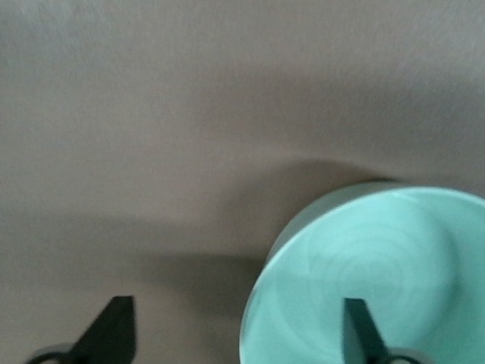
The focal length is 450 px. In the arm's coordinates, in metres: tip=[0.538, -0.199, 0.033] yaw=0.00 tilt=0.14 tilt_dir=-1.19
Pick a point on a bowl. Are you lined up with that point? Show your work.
Bowl: pixel (435, 273)
Spot straight below the gripper: (237, 332)
Gap right in the picture ~ 0.087 m
Gap up in the picture ~ 0.006 m
Picture right, in the arm's axes = (cos(yaw), sin(yaw)) = (cos(0.00), sin(0.00)) = (1.000, 0.000)
Picture up, in the arm's axes = (-sin(yaw), cos(yaw)) = (0.000, 1.000)
Move = gap right * picture right + gap up * picture up = 0.087 * (1.000, 0.000) + 0.006 * (0.000, 1.000) = (0.087, 0.006) m
Target = tip + move = (0.538, -0.199) + (0.087, 0.006) = (0.625, -0.193) m
Distance to move = sqrt(0.087**2 + 0.006**2) = 0.087 m
Lined up (within 0.02 m)? 0.087 >= 0.02, so no
